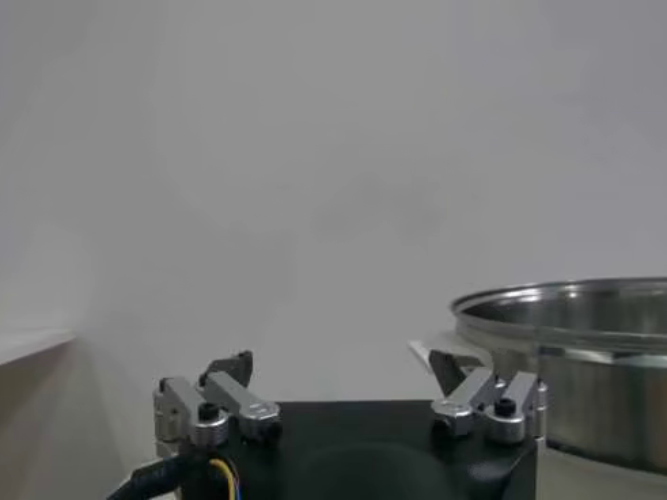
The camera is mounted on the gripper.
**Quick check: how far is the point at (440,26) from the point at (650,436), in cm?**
Roughly 57.7 centimeters

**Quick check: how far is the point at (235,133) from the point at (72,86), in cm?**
Roughly 24.7 centimeters

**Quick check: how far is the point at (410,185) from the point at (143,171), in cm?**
Roughly 39.2 centimeters

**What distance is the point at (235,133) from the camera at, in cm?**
Roughly 64.3 centimeters

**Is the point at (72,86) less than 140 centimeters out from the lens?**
Yep

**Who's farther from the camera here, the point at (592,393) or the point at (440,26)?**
The point at (440,26)

